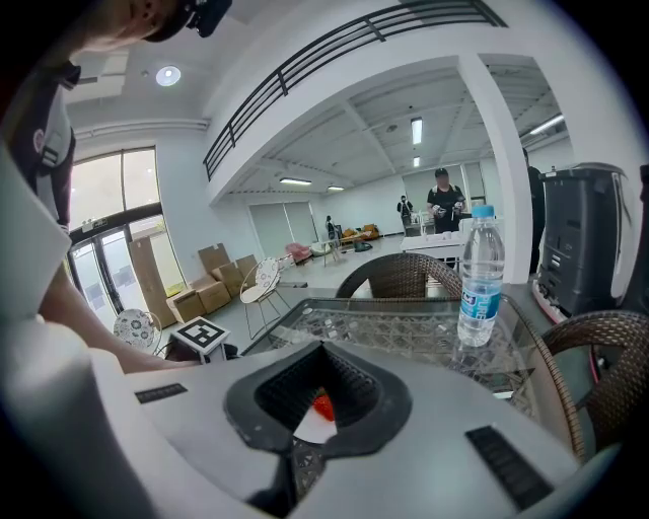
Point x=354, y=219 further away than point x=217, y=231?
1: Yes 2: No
1: Yes
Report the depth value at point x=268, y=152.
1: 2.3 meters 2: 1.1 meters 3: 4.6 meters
1: 2.3 meters
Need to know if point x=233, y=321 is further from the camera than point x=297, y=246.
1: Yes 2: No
2: No
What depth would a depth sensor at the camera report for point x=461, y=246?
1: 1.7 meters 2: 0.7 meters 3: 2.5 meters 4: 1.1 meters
4: 1.1 meters
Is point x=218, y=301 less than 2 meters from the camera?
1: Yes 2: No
2: No
